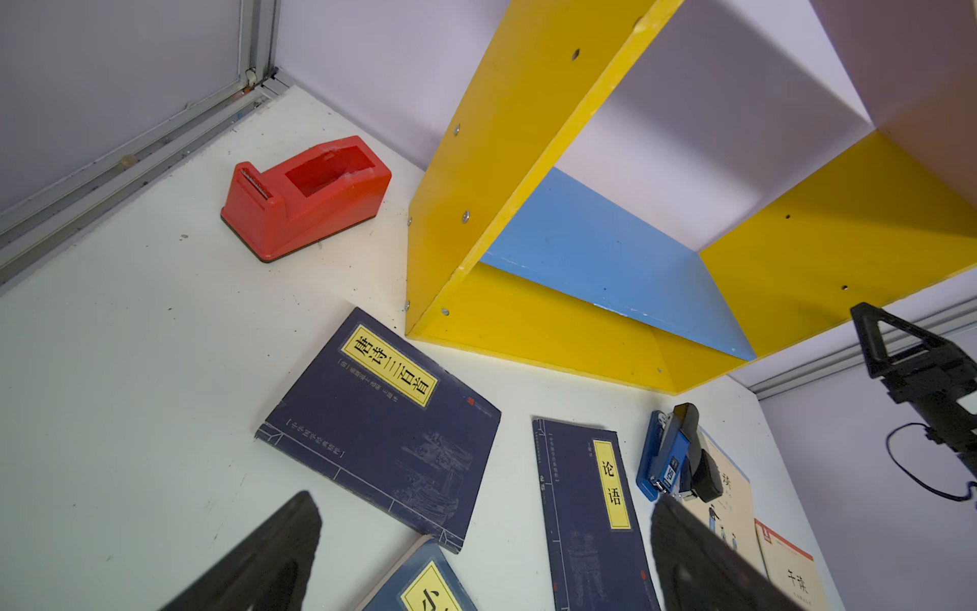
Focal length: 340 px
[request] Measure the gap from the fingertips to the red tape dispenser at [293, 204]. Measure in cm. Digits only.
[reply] 31.7
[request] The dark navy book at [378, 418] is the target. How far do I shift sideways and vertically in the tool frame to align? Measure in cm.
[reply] left 9.6 and down 13.4
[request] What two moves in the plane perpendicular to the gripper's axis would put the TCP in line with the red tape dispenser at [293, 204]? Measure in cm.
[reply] left 17.6 and up 2.8
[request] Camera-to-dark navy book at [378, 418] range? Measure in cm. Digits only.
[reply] 31.3
